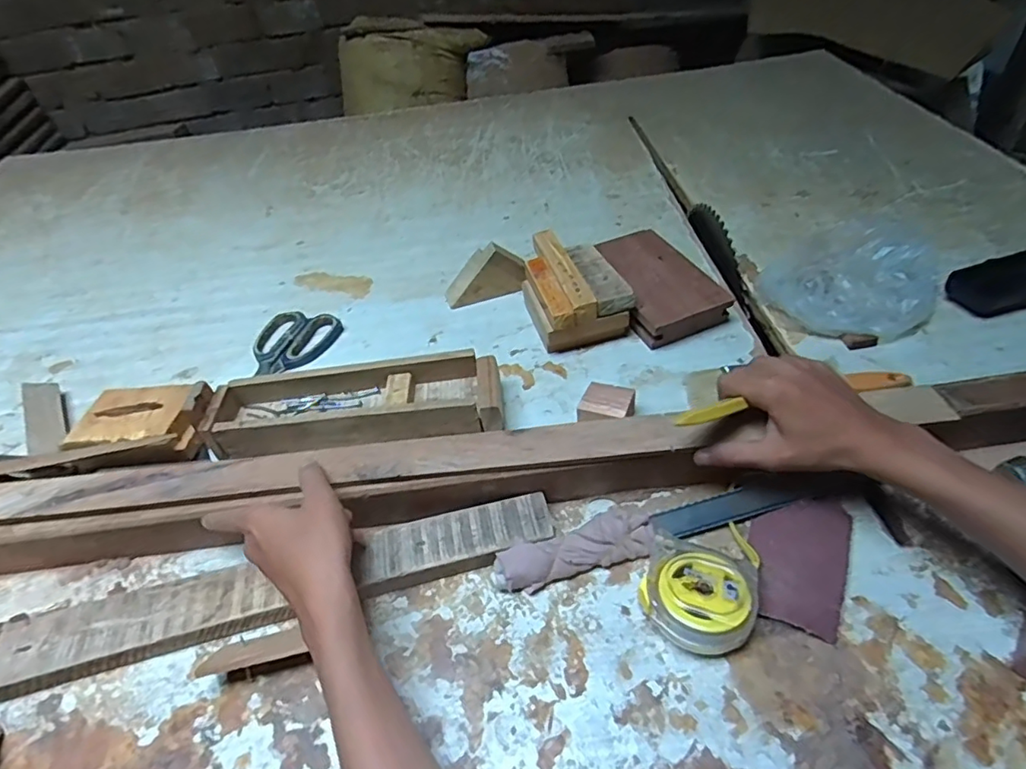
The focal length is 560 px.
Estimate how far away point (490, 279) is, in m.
0.638
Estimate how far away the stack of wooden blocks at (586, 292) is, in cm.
61.7
